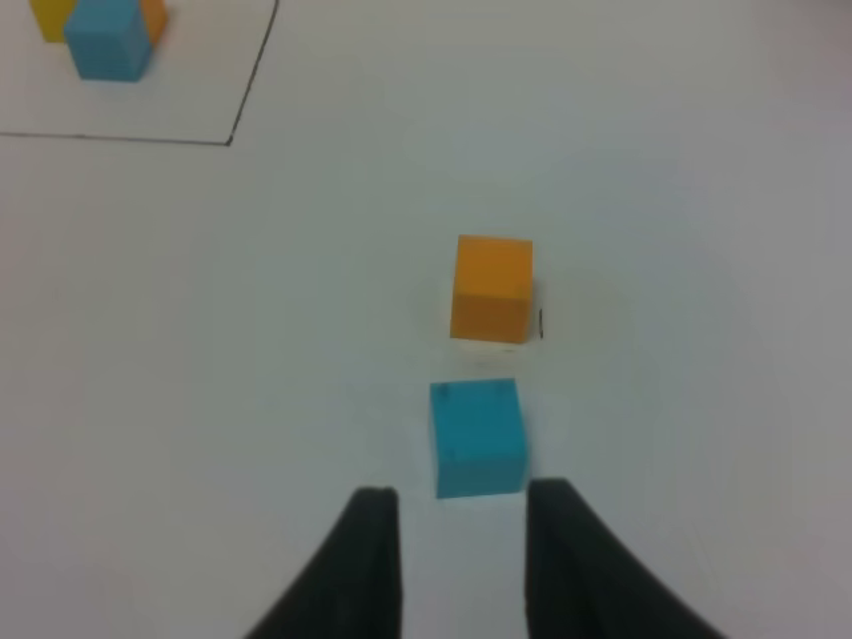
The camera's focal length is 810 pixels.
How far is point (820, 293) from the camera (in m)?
0.464
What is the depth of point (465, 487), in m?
0.370
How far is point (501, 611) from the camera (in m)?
0.344
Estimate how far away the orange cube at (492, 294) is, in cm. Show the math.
Physical size ≈ 5.3 cm
Opposite edges: (489, 339), (497, 238)
Apparent size = √((497 - 489)² + (339 - 238)²) = 101 px
Distance = focal length × physical size / apparent size = 810 × 5.3 / 101 = 42.5 cm
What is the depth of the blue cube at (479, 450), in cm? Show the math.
Physical size ≈ 5.3 cm
Opposite edges: (475, 380), (483, 495)
Apparent size = √((483 - 475)² + (495 - 380)²) = 115 px
Distance = focal length × physical size / apparent size = 810 × 5.3 / 115 = 37.3 cm
